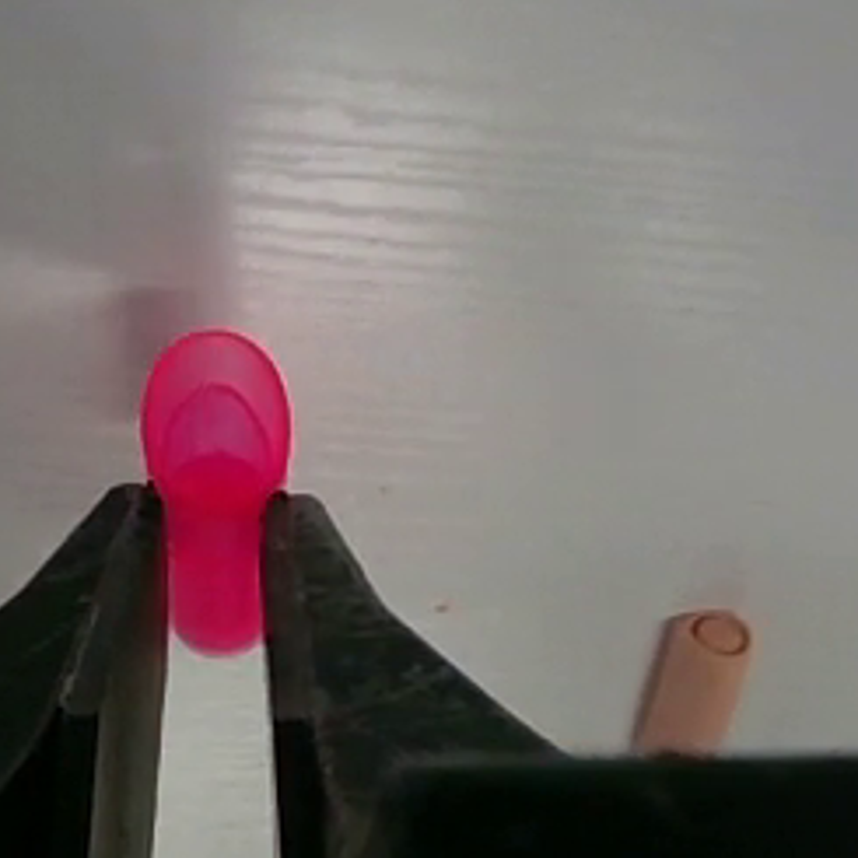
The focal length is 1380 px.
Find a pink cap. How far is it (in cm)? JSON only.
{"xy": [215, 446], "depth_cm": 14.6}
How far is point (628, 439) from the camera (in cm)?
19.5
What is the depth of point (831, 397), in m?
0.196
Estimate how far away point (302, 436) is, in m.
0.186
